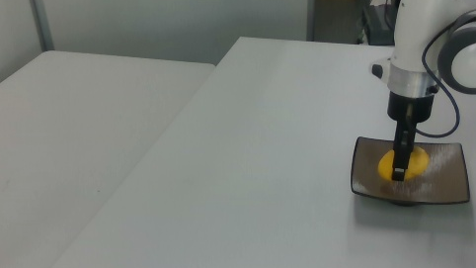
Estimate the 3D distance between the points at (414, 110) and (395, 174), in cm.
13.6
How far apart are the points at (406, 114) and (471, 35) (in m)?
0.208
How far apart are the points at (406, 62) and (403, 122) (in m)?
0.113
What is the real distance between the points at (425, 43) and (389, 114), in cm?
15.5
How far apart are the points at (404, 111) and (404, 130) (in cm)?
3.7
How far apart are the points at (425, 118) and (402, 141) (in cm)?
5.8
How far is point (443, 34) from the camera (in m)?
0.961
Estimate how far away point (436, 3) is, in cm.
92.8
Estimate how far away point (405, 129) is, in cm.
107.0
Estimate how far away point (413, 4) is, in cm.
94.2
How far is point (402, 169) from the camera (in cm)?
111.6
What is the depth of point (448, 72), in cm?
89.8
